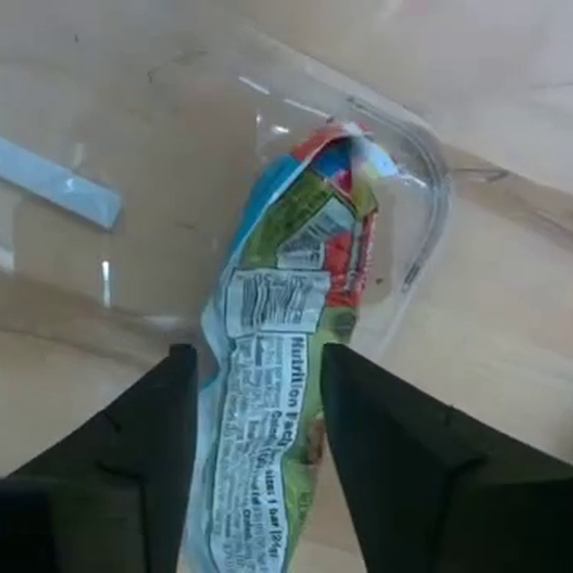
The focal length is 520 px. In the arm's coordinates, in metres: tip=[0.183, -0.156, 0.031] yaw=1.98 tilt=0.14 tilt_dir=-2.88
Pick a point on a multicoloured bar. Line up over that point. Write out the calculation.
Multicoloured bar: at (284, 382)
Where the gripper would land: (264, 347)
Gap right in the picture ≈ 0.005 m
Gap up in the picture ≈ -0.009 m
Picture right, in the arm's axes = (cos(yaw), sin(yaw)) = (cos(1.98), sin(1.98)) = (-0.398, 0.917)
Picture up, in the arm's axes = (-sin(yaw), cos(yaw)) = (-0.917, -0.398)
Move = gap right · picture right + gap up · picture up = 0.005 · (-0.398, 0.917) + (-0.009) · (-0.917, -0.398) = (0.006, 0.008) m
Target = tip + move = (0.183, -0.156) + (0.006, 0.008) = (0.189, -0.148) m
Length of the move = √(0.006² + 0.008²) = 0.010 m
Lined up before the move (within 0.02 m)? 0.010 < 0.02, so yes
